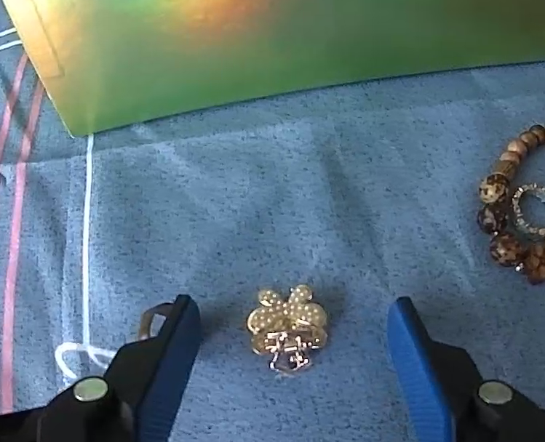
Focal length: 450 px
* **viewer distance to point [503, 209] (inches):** 5.6
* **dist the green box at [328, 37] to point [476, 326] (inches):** 4.4
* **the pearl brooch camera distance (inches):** 4.6
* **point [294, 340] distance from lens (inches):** 4.7
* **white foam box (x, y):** Not visible
